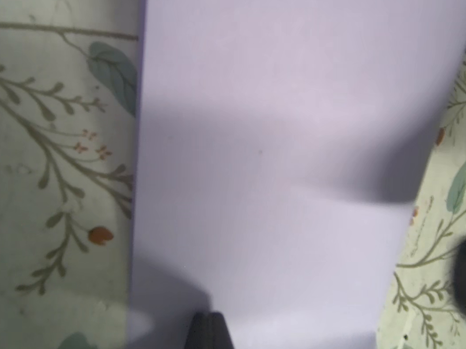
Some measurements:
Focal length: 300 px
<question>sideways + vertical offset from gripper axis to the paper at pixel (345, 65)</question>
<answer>Aligning the claw with the paper at pixel (345, 65) in the gripper's own frame takes 41 mm to the right and 72 mm up.</answer>
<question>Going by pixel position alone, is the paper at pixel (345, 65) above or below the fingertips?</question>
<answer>The paper at pixel (345, 65) appears above the fingertips in the photo.</answer>
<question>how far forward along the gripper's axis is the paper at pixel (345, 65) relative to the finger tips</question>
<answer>The gripper's remaining advance to be level with the paper at pixel (345, 65) is 27 mm.</answer>
